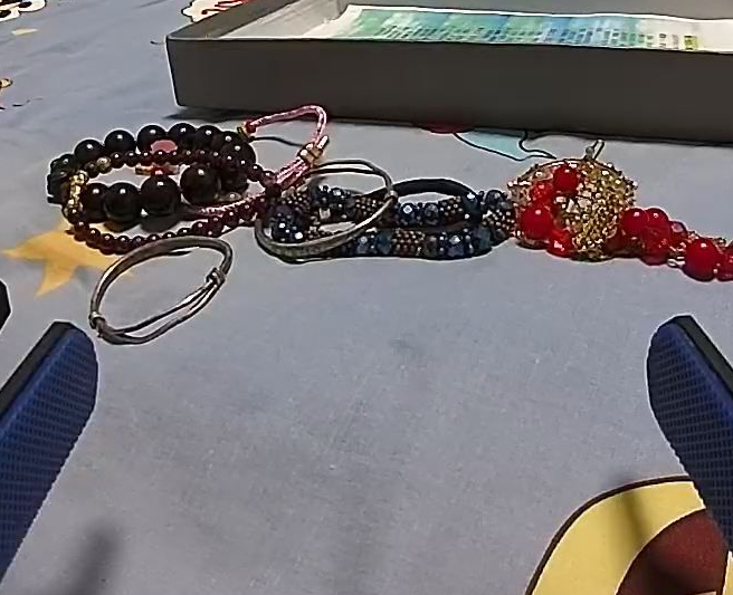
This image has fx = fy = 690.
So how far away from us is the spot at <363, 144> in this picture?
0.268 m
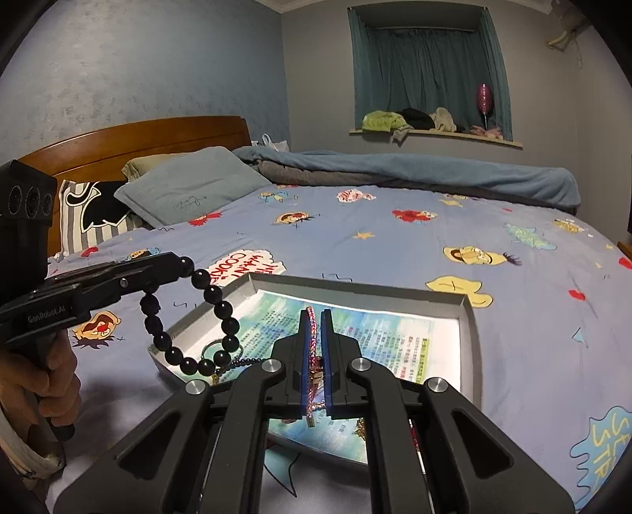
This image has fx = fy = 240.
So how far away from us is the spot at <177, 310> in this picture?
0.316 m
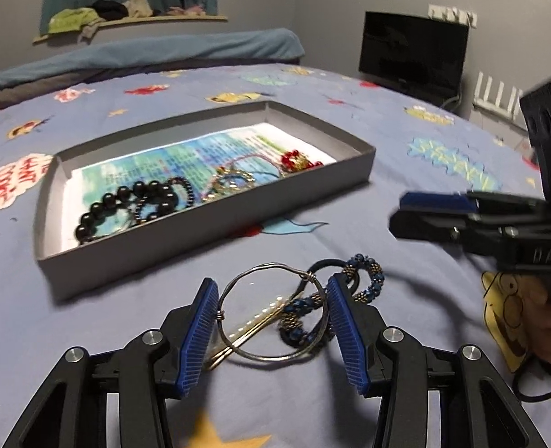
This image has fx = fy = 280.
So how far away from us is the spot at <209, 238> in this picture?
0.182 m
